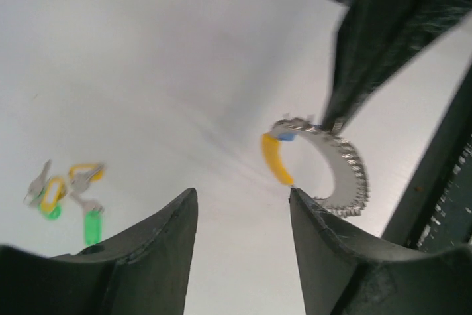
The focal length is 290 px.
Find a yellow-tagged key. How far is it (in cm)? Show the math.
Location: (54, 193)
Opposite edges: (47, 213), (60, 177)
Size in the image = √((60 − 47)² + (213 − 177)²) = 38 px
True size ≈ 5.1 cm
Depth = focal length × true size ÷ size in the image = 290 × 5.1 ÷ 38 = 38.9 cm
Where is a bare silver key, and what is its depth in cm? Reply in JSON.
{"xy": [80, 182], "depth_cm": 39.7}
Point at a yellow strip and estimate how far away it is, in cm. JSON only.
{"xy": [271, 142], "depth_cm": 23.9}
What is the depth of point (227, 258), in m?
0.359
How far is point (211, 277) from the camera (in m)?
0.357
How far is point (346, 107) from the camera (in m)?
0.183
